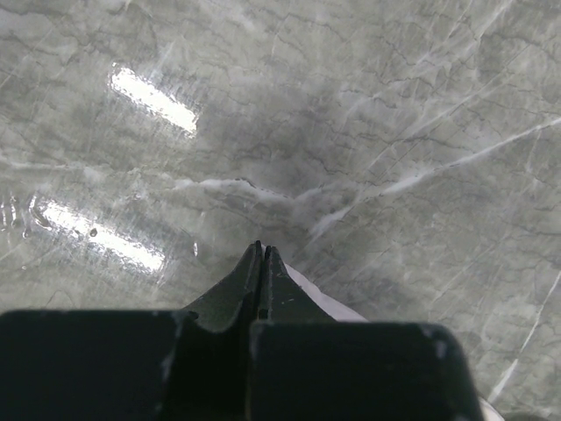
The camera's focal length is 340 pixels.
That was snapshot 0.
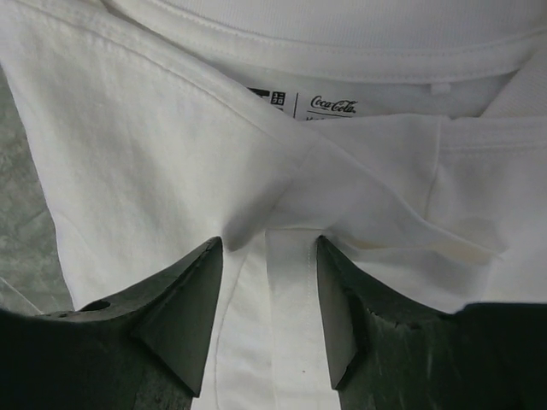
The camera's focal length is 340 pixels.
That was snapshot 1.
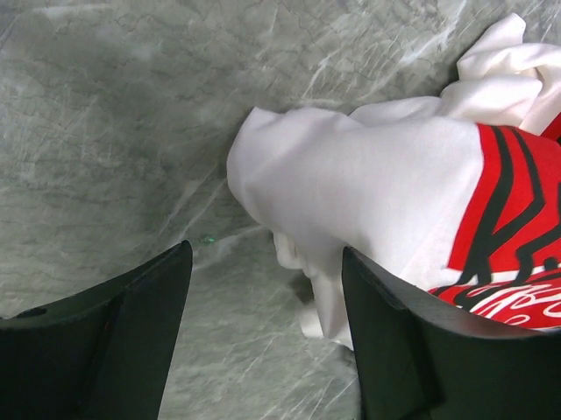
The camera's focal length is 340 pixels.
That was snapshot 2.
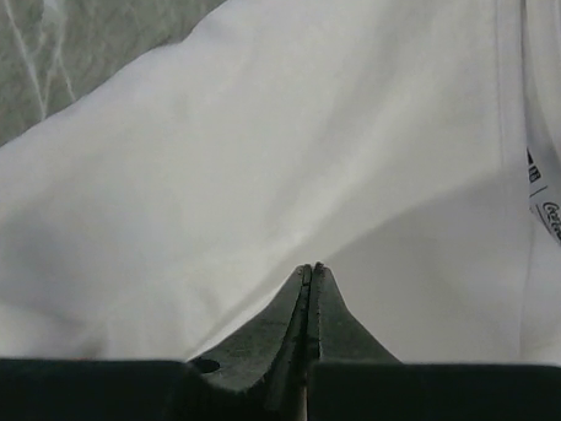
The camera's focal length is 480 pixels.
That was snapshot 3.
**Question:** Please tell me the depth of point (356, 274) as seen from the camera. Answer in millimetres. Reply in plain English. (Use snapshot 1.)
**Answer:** Its depth is about 99 mm.

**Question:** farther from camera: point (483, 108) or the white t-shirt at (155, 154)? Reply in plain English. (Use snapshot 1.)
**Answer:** The white t-shirt at (155, 154) is farther.

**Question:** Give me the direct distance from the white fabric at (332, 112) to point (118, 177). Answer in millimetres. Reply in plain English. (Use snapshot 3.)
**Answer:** The distance is about 111 mm.

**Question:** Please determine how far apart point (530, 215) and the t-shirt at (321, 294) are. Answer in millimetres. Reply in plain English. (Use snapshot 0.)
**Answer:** It comes to 113 mm.

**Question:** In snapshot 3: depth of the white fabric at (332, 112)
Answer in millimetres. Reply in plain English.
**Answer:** It's 192 mm away.

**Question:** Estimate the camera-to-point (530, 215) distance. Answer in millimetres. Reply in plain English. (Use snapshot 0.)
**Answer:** The depth is 171 mm.

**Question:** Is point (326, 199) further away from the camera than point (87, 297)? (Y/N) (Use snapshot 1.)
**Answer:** N

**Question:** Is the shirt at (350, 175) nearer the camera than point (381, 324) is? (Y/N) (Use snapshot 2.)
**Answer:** N

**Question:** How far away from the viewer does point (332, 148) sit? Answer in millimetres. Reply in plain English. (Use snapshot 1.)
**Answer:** It's roughly 124 mm from the lens.

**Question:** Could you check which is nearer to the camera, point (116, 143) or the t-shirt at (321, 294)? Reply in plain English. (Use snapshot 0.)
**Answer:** Point (116, 143) sits closer.

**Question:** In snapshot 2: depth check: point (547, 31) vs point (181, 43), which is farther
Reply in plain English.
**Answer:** It's point (547, 31).

